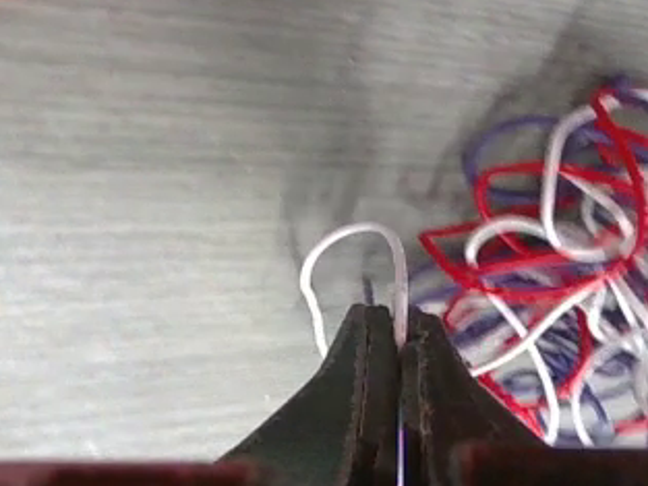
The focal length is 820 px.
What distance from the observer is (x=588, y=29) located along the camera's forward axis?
0.474ft

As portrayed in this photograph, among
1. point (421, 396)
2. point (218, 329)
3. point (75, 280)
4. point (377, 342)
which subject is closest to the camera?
point (421, 396)

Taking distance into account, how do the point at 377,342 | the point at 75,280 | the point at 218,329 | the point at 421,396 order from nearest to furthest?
1. the point at 421,396
2. the point at 377,342
3. the point at 75,280
4. the point at 218,329

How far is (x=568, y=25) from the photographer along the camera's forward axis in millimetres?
142

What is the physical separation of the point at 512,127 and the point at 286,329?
0.07 meters

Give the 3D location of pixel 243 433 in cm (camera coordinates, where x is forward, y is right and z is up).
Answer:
(22.2, -2.1, -5.1)

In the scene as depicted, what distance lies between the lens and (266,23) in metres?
0.12

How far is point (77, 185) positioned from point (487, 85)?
0.07 m

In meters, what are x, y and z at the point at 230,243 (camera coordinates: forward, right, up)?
(0.162, -0.018, 0.000)

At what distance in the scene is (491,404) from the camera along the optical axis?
9.4cm

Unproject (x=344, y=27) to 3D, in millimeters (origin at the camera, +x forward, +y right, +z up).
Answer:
(130, 3, 34)

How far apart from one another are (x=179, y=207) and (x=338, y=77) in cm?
3.8

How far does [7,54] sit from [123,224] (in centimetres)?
4.0

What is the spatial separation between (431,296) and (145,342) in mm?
63

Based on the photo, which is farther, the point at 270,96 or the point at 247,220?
the point at 247,220

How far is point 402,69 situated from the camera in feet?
0.46

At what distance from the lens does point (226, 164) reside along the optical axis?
14.6 centimetres

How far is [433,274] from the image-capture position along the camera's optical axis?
18.2cm

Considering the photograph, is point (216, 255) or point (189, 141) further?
point (216, 255)

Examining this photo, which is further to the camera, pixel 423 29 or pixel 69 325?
pixel 69 325

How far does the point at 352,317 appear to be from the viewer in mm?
138

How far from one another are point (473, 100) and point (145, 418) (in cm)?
11.2

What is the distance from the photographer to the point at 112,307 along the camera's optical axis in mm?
167
